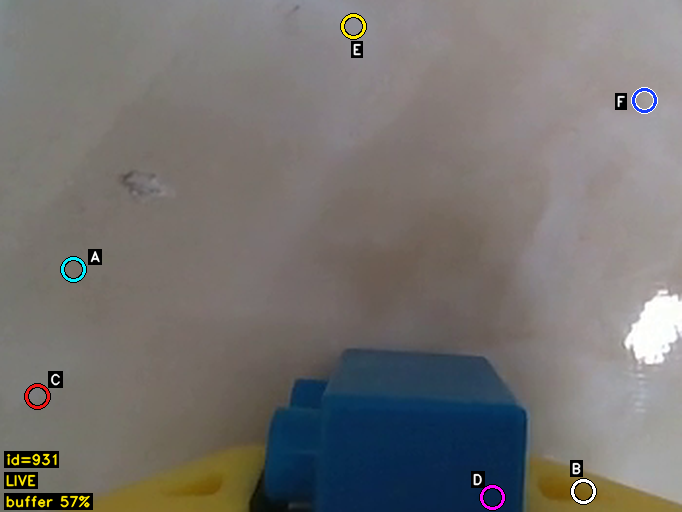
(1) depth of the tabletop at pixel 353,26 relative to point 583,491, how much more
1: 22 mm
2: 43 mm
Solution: 1
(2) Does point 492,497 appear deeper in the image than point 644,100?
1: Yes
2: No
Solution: 2
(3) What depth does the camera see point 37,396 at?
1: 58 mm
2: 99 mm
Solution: 2
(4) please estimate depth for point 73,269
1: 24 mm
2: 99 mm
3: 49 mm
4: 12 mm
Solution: 2
